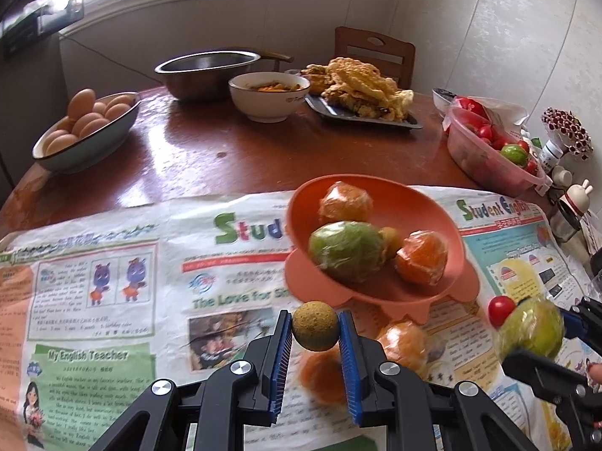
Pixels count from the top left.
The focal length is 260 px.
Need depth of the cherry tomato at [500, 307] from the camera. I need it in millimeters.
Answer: 182 millimeters
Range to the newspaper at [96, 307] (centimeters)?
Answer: 14.4 centimeters
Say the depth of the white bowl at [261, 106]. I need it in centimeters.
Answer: 29.2 centimeters
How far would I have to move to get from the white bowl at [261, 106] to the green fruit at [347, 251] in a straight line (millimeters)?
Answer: 249 millimeters
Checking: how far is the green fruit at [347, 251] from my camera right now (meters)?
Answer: 0.160 meters
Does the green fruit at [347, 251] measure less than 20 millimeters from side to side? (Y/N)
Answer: N
